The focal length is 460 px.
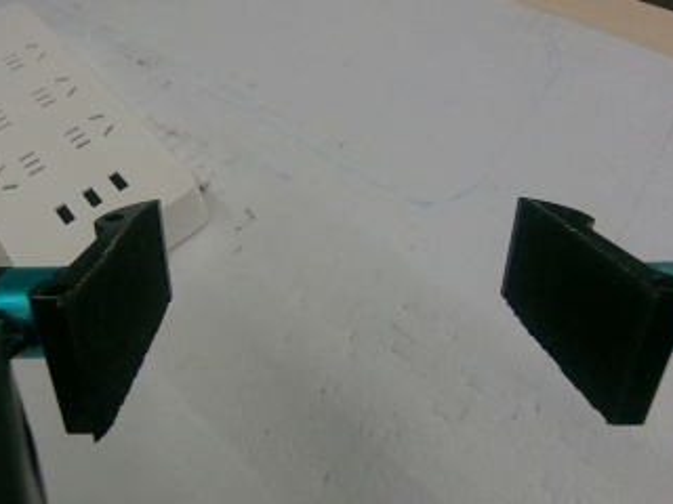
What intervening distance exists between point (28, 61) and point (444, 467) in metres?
0.30

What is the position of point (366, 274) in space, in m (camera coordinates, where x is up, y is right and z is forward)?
(-0.010, 0.014, 0.220)

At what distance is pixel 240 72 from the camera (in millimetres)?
295

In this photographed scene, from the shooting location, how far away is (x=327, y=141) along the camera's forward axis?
0.26 m

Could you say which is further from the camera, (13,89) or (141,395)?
(13,89)

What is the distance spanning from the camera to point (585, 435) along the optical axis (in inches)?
7.30

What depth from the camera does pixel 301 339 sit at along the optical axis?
0.20 metres

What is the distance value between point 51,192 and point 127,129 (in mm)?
49

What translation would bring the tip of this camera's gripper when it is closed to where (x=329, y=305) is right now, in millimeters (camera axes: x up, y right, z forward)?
(-18, -3, 98)

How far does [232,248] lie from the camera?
0.738 feet

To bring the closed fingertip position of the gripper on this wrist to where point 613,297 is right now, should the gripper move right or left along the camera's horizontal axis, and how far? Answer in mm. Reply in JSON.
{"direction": "right", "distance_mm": 48}

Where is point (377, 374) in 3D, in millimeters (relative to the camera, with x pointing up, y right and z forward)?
(-52, 17, 195)

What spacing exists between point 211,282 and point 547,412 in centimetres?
15.5

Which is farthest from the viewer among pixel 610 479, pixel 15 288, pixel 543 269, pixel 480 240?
pixel 480 240

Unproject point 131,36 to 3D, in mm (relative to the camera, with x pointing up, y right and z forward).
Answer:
(154, -147, 314)

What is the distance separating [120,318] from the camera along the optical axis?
84mm

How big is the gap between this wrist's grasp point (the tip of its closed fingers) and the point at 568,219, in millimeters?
52

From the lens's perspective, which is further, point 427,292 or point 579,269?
point 427,292

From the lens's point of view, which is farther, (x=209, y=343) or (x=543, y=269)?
(x=209, y=343)

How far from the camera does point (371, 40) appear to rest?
12.33 inches

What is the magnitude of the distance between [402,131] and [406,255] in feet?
0.28

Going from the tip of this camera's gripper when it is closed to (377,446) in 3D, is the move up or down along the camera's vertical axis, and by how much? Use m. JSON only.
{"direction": "down", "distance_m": 0.070}

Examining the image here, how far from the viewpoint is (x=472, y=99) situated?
284mm

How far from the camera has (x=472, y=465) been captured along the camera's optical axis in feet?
0.58

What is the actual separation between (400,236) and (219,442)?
126 mm

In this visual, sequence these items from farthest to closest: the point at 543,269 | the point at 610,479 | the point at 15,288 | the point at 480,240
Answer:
the point at 480,240, the point at 610,479, the point at 543,269, the point at 15,288

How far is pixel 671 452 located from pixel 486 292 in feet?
0.29
